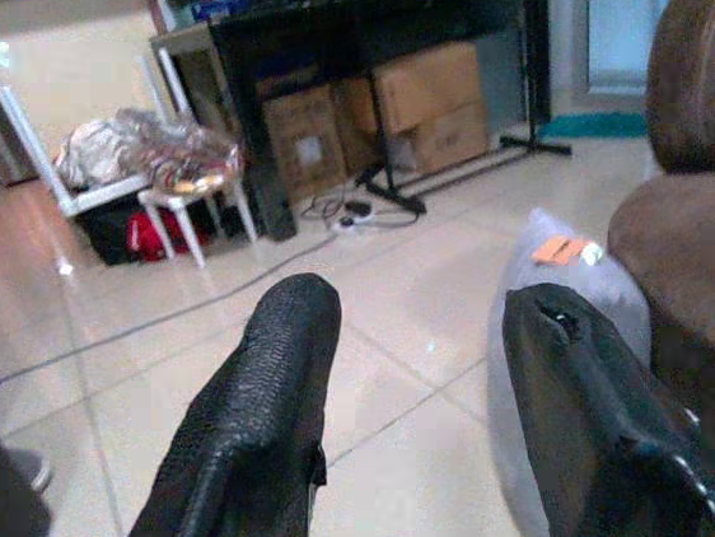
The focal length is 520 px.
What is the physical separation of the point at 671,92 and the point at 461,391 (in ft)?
1.944

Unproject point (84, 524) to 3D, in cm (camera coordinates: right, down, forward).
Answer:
(-45.8, 43.1, 89.2)

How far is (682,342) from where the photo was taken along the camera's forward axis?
0.483 metres

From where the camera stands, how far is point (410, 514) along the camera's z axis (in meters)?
0.770

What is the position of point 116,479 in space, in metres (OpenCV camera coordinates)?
(-0.438, 0.383, 0.962)

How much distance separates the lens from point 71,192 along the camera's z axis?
5.913 ft

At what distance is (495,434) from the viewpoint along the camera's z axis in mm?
674

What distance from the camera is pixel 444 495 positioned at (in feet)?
2.572

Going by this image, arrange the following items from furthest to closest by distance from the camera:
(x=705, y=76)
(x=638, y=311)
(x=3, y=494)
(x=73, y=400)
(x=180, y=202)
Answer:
(x=180, y=202)
(x=73, y=400)
(x=3, y=494)
(x=705, y=76)
(x=638, y=311)

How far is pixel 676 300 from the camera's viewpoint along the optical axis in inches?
19.30

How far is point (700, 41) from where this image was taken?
61.9cm

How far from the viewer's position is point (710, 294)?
46.1 cm

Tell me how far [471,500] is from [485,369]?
284 mm

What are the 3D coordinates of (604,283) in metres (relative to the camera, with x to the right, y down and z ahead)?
(0.234, 0.014, 0.478)

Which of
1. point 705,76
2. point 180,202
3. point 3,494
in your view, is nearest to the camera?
point 705,76

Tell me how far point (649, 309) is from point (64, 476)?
1035mm

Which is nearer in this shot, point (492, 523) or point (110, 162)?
point (492, 523)

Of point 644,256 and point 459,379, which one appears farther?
point 459,379

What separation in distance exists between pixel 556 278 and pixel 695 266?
131 mm

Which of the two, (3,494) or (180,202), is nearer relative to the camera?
(3,494)

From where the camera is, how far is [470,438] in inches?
34.01

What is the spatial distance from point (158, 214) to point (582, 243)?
1478 millimetres

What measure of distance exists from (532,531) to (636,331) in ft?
1.076
